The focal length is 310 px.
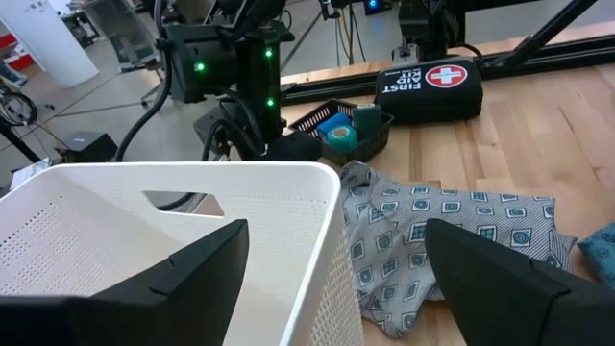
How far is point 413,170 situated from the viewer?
46.4 cm

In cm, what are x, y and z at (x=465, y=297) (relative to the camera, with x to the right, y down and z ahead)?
(4.2, 3.3, 8.3)

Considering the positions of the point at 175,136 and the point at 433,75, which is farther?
the point at 175,136

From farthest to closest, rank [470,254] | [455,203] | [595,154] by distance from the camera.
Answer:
[595,154] > [455,203] > [470,254]

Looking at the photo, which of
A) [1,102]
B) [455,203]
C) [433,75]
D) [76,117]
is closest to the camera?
[455,203]

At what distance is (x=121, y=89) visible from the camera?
14.172 ft

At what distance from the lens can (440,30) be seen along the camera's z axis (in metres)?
0.582

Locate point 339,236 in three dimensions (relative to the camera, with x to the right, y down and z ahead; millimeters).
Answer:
(16, 33, 167)

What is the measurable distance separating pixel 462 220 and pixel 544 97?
1.217 ft

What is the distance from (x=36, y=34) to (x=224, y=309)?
625.1 cm

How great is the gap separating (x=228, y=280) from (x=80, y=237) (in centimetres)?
29.4

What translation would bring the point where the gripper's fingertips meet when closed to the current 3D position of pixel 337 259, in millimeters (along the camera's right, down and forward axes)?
(5, 25, 56)

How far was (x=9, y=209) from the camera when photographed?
258 mm

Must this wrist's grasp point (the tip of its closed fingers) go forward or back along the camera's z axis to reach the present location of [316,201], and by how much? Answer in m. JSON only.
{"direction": "forward", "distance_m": 0.083}

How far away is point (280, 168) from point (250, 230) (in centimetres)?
7.5

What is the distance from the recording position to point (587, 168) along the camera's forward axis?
1.259 feet

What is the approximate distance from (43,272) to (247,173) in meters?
0.230

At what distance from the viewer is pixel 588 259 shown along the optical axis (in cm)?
29.8

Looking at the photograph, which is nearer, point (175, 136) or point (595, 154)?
point (595, 154)

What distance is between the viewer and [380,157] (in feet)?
1.669

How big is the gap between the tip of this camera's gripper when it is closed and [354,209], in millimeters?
219

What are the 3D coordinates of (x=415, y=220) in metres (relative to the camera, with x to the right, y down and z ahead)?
(0.102, 0.043, 0.300)

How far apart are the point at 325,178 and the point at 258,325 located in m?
0.214

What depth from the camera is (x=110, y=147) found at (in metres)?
2.870

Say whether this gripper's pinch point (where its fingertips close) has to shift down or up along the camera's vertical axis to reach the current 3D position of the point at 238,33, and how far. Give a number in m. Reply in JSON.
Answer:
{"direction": "up", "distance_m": 0.162}

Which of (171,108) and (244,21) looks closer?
(244,21)

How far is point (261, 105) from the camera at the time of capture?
365 mm
